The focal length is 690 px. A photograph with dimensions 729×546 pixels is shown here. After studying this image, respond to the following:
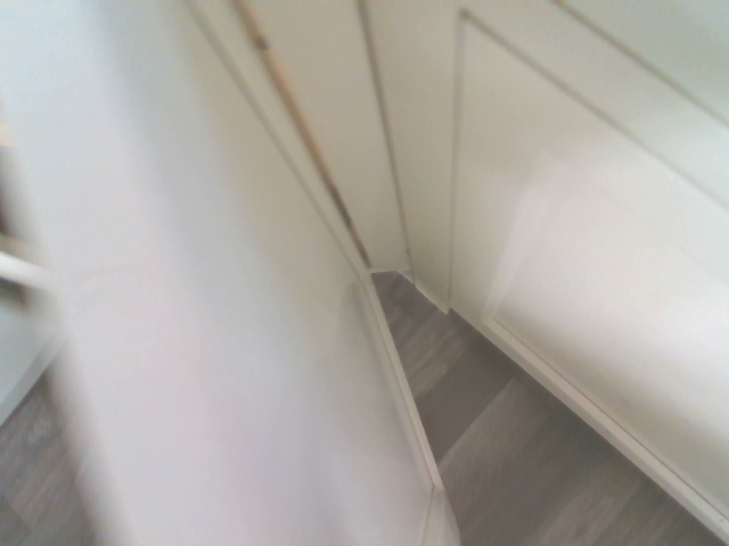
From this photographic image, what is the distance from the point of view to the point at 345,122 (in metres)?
0.434

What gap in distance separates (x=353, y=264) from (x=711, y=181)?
44.7 cm

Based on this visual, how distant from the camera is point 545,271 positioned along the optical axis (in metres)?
0.448

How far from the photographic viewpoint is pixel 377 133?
1.481 ft

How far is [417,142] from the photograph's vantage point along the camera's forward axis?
41.7 centimetres

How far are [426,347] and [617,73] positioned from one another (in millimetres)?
688

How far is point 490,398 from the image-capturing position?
863 millimetres

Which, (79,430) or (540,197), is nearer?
(540,197)

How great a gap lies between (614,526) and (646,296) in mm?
569

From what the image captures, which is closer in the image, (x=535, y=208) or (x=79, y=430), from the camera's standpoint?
(x=535, y=208)

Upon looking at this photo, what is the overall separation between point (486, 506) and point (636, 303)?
21.10 inches

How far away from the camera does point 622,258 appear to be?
33.5cm

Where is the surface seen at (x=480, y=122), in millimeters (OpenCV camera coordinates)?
(54, -71, 324)

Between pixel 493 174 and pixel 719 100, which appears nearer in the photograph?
pixel 719 100

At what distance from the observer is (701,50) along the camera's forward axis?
0.181m

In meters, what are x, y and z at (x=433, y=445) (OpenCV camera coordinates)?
(0.086, 0.213, 0.860)

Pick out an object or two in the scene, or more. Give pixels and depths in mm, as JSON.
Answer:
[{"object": "floorboards", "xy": [513, 456], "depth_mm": 847}]

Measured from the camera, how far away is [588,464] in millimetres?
836
